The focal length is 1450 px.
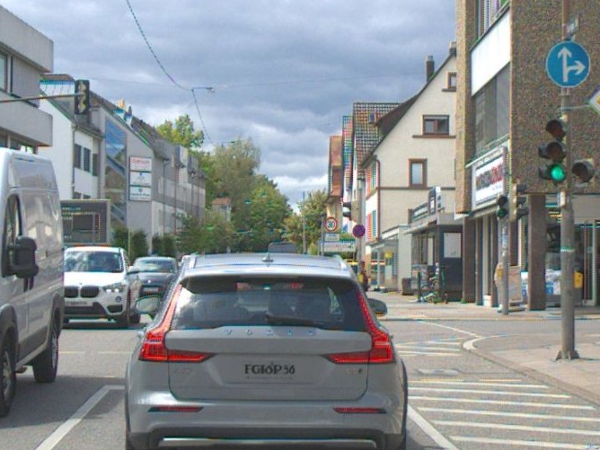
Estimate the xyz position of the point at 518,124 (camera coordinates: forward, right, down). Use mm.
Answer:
(37032, 5568, -2441)

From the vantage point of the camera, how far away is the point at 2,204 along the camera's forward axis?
14976 millimetres

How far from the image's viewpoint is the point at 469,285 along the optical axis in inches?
1993

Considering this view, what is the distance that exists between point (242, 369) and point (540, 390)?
26.8 feet

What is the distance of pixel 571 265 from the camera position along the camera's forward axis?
39.8 meters

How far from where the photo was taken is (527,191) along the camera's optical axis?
121ft

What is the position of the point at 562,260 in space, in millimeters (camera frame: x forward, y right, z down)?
(39764, 7191, 942)

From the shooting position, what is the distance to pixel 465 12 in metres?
46.8

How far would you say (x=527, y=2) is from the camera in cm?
3715

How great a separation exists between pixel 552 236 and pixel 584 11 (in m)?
6.87

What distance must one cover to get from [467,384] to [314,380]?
27.8 ft

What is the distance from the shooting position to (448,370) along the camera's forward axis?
1901 cm

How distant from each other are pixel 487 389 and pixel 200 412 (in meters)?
8.12

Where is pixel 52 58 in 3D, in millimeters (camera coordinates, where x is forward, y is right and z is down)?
(73131, -12486, -8005)

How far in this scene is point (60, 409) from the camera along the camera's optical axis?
13875 mm

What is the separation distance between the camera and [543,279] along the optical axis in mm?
37645
